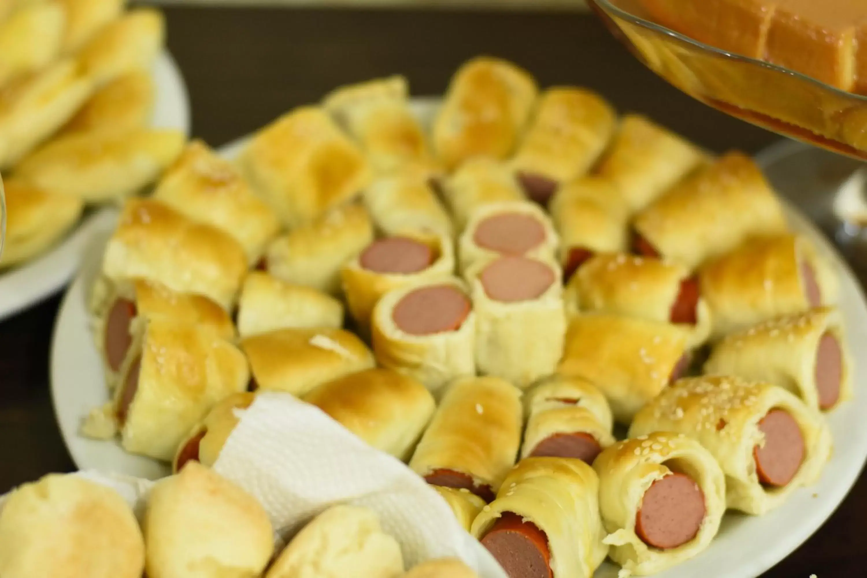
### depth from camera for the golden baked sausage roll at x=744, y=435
402 millimetres

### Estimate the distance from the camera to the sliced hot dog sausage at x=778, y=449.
409 millimetres

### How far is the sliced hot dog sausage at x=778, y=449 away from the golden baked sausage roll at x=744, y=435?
14 millimetres

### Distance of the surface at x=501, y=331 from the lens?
439 millimetres

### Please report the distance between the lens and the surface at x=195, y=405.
421 millimetres

